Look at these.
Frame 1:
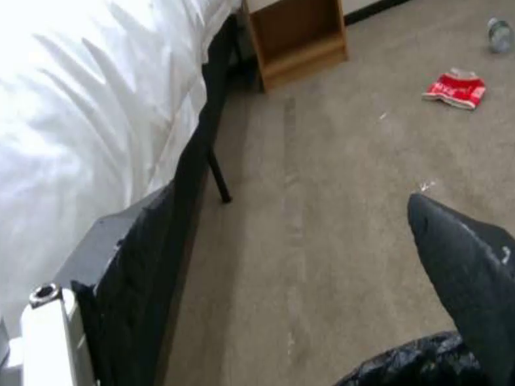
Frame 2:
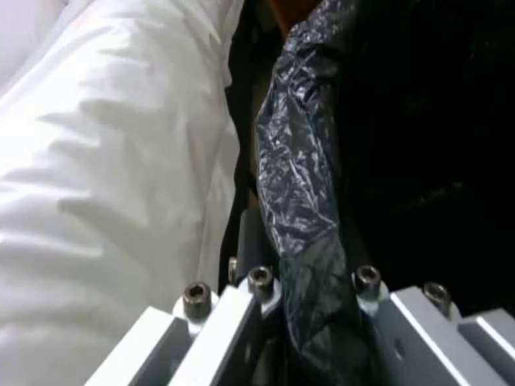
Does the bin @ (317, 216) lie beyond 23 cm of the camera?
no

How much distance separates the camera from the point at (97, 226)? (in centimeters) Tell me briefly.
The depth is 27.4 cm.

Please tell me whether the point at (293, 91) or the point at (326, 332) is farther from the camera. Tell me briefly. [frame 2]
Probably the point at (293, 91).

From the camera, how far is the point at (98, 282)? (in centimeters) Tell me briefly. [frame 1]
I'd say 8.7 cm.

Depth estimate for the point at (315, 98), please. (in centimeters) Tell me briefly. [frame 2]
Roughly 11.6 cm.

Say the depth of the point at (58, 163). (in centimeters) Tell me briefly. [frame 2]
Looks like 27.9 cm.

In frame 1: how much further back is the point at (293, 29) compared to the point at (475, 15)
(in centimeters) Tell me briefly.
Depth difference is 37.3 cm.

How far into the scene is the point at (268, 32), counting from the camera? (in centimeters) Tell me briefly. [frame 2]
The camera is 169.3 cm from the point at (268, 32).

